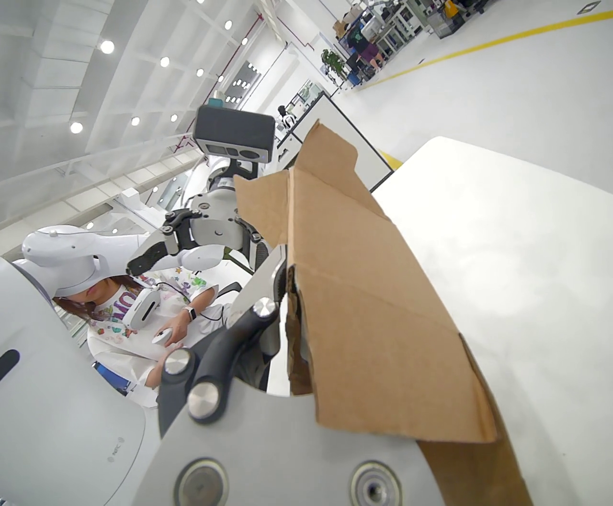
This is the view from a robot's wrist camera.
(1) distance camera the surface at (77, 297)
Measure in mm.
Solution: Roughly 754 millimetres.
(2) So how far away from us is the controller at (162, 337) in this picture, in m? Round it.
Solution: Roughly 0.83 metres.
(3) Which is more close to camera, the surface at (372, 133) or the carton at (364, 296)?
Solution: The carton at (364, 296).
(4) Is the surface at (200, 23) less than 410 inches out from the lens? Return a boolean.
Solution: True
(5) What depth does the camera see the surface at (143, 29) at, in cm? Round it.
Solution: Roughly 371 centimetres.
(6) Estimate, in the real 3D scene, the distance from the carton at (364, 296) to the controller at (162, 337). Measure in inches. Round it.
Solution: Roughly 38 inches.
